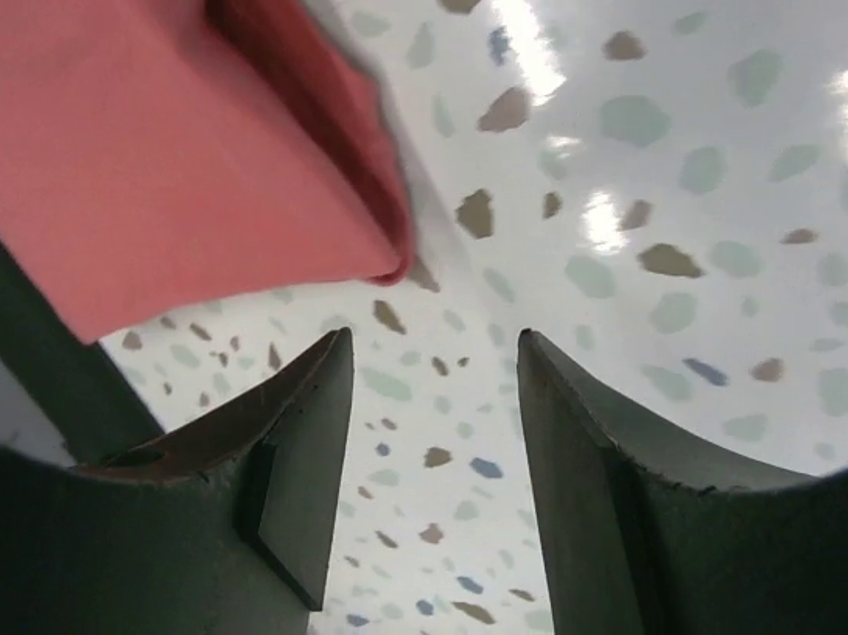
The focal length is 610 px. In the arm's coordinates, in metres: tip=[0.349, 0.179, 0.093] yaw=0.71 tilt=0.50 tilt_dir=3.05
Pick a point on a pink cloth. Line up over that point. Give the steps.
Pink cloth: pixel (148, 175)
Where the gripper would land: (520, 210)
Error right in the picture ≈ -0.149 m
Error up in the picture ≈ 0.000 m
Picture right, in the arm's axes = (cos(yaw), sin(yaw)) = (cos(0.71), sin(0.71)) = (0.758, 0.652)
Picture up, in the arm's axes = (-sin(yaw), cos(yaw)) = (-0.652, 0.758)
Move = error right × picture right + error up × picture up = -0.149 × (0.758, 0.652) + 0.000 × (-0.652, 0.758) = (-0.113, -0.097) m
Target = tip + move = (0.349, 0.179) + (-0.113, -0.097) = (0.236, 0.082) m
Length of the move = √((-0.113)² + (-0.097)²) = 0.149 m
Lined up to begin with (within 0.02 m)? 0.149 ≥ 0.02, so no
